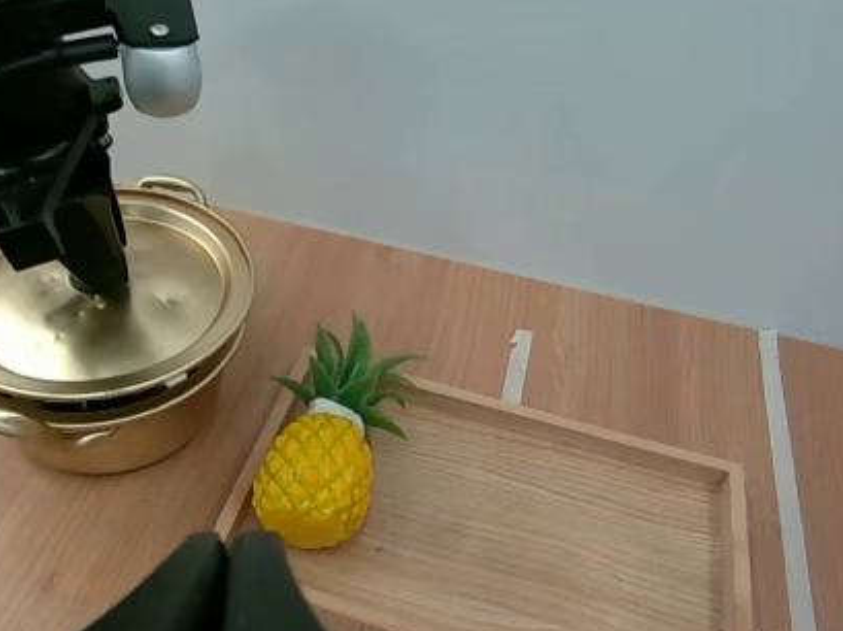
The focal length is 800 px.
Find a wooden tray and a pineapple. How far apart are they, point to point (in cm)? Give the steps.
Wooden tray: pixel (553, 559), depth ≈ 41.2 cm
Pineapple: pixel (314, 477), depth ≈ 37.4 cm
Difference in the image plane ≈ 13.2 cm
Depth difference = 41.2 - 37.4 = 3.8 cm
Total distance = √(difference in the image plane² + depth difference²) = √(13.2² + 3.8²) = 13.7 cm
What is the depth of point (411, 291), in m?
0.568
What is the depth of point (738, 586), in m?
0.388
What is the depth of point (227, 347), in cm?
41.8
